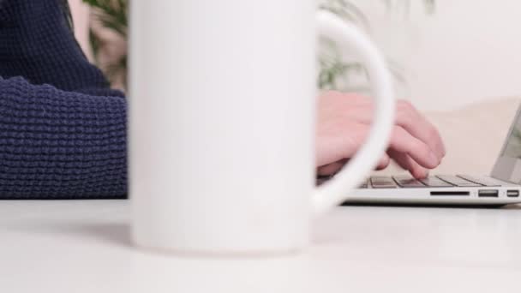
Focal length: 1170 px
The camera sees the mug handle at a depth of 0.491 m.
